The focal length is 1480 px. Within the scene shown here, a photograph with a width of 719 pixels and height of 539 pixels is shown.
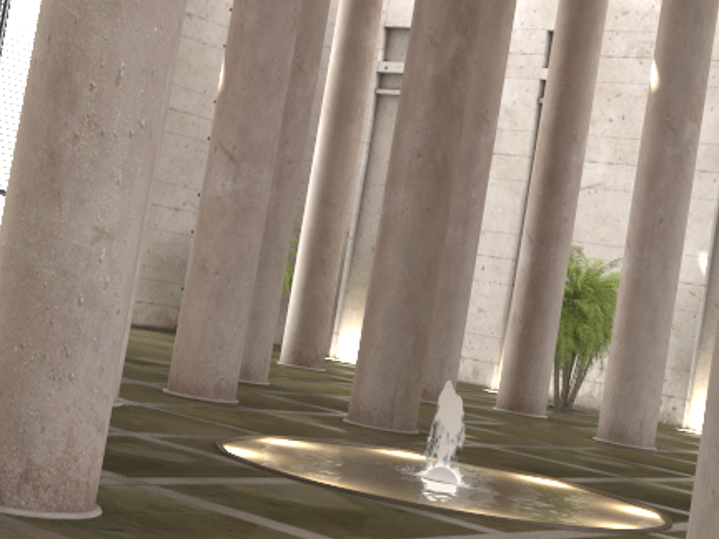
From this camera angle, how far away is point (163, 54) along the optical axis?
834 cm

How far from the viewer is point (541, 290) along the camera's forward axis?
23.4 meters

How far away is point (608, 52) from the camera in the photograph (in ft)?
94.9

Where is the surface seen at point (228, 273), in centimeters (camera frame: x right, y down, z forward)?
(-149, 4, 1683)

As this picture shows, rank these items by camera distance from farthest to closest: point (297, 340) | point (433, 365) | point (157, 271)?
point (157, 271), point (297, 340), point (433, 365)

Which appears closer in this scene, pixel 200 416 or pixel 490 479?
pixel 490 479

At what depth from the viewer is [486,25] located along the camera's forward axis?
74.6 ft

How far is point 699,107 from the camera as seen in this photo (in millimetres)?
20614

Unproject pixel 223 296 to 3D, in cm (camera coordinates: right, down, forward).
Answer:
(-154, 31, 1682)

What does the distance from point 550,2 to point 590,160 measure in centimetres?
349

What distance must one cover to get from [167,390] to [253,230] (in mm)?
2077

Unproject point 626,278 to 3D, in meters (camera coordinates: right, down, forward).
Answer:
(3.72, 0.12, 20.65)

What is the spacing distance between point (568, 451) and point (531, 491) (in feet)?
16.2

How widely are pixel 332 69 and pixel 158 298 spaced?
26.4 feet

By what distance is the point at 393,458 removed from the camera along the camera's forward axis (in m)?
14.0

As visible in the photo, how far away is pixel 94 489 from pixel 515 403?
51.2 ft

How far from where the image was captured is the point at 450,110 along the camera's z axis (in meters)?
16.8

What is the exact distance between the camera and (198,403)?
16262 millimetres

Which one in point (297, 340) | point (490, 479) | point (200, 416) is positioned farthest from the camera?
point (297, 340)

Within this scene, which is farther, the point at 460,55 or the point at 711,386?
the point at 460,55

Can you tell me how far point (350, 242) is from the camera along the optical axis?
32.3m

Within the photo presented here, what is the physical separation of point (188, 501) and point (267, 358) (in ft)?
37.3

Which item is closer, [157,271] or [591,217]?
[591,217]
